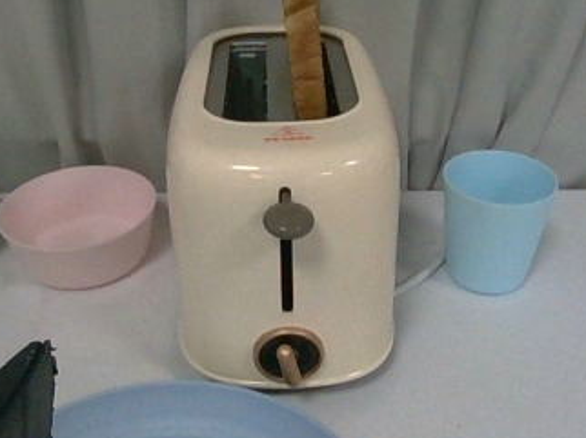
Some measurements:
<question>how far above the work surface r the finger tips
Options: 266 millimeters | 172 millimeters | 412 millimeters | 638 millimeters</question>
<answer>266 millimeters</answer>
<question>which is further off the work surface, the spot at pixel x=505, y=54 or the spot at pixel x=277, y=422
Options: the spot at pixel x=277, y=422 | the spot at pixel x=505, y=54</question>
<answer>the spot at pixel x=505, y=54</answer>
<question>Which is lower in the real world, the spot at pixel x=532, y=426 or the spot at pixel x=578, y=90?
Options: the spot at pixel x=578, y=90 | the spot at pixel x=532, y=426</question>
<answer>the spot at pixel x=532, y=426</answer>
